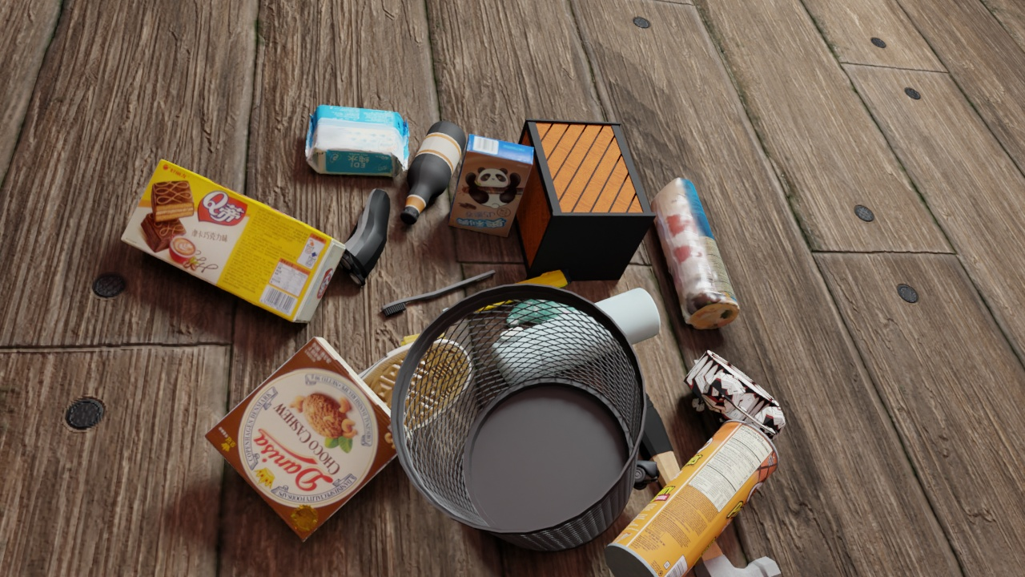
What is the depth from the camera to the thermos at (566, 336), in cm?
90.4
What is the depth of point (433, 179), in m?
1.013
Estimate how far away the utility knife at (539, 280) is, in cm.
96.8
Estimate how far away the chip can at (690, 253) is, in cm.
106.0
